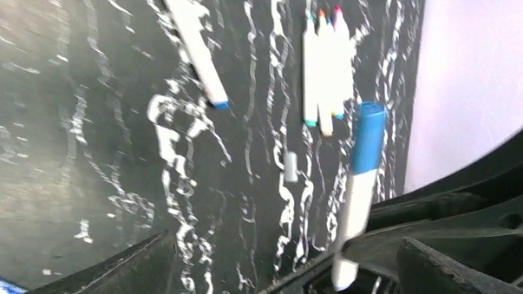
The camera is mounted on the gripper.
Right now, the white-barrelled pen located at (311, 54) is 29.6 centimetres from the gripper tips.
The blue pen cap located at (372, 111) is at a depth of 14.9 centimetres.
With respect to the fingers, the blue pen cap located at (372, 111) is located on the right.
